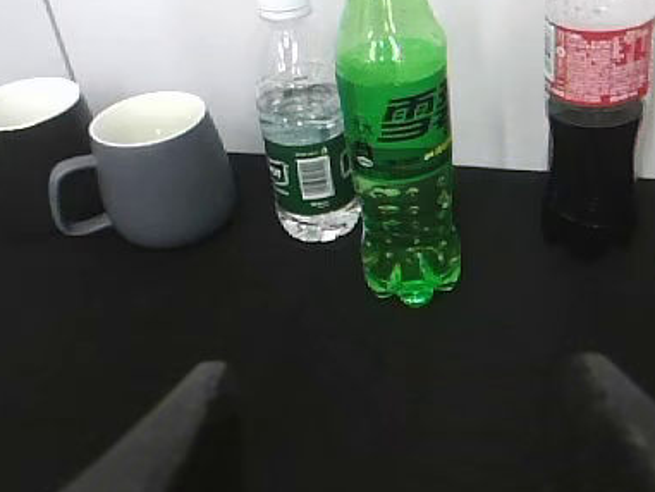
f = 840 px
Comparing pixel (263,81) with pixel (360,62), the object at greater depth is pixel (263,81).
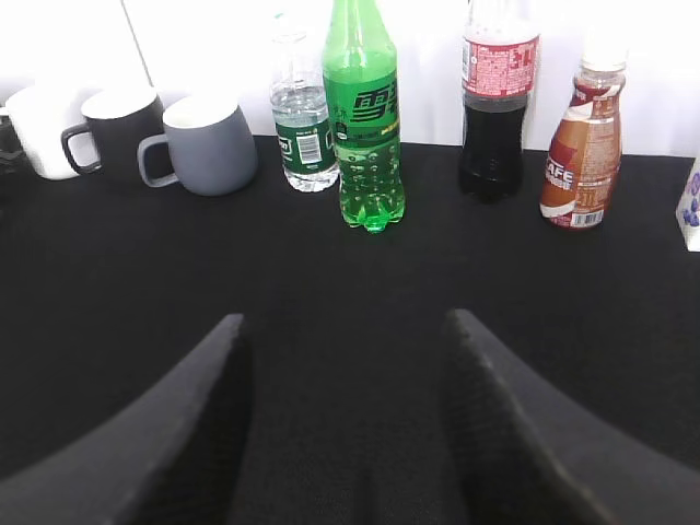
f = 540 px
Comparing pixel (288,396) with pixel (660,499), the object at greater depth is pixel (288,396).
